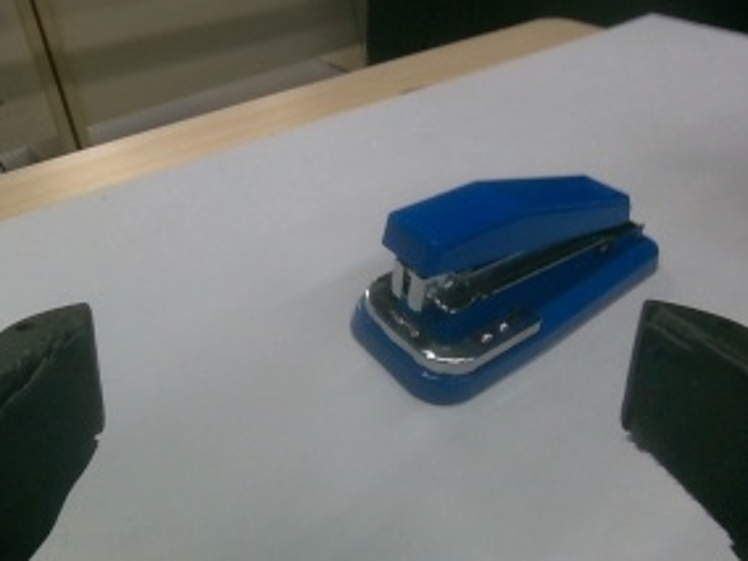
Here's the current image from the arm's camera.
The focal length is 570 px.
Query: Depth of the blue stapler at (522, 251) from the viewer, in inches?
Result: The blue stapler at (522, 251) sits about 8.3 inches away.
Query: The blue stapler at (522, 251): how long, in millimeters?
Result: I'd guess 112 millimeters.
